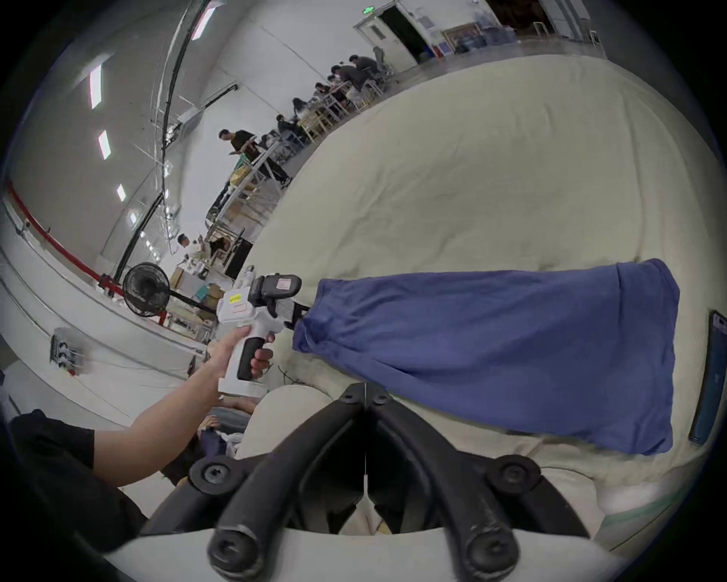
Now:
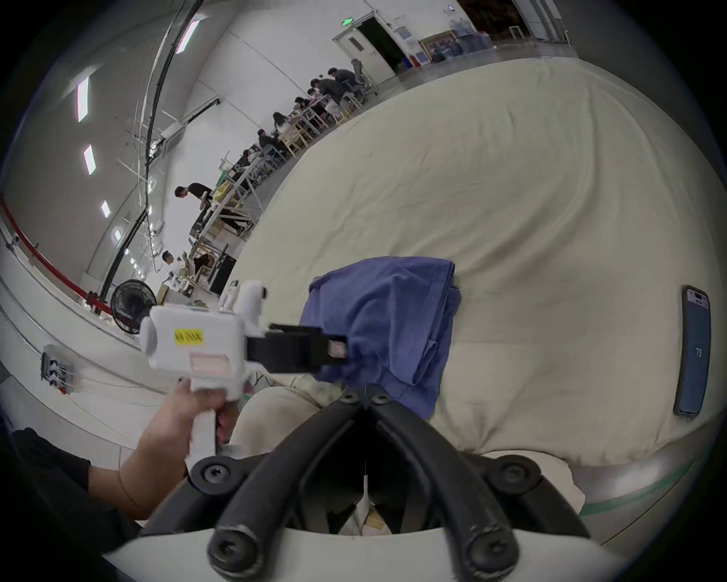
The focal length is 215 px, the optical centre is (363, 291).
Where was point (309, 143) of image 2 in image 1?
[329, 130]
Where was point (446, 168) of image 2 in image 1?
[482, 159]
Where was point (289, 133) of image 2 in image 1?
[309, 119]
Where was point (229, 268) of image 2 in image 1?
[245, 252]
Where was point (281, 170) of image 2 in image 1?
[300, 155]
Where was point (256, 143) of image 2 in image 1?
[274, 129]
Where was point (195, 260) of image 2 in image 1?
[211, 244]
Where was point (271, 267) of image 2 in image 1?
[289, 254]
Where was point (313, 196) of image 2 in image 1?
[335, 182]
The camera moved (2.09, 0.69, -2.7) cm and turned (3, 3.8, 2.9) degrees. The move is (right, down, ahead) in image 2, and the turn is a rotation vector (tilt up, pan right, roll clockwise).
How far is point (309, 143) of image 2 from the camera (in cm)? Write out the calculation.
Same point in image 1: (329, 130)
Lens distortion: too large to triangulate
Depth ≈ 444.1 cm
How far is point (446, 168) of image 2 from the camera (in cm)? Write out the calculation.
Same point in image 1: (482, 159)
Lens distortion: too large to triangulate
Depth ≈ 37.1 cm
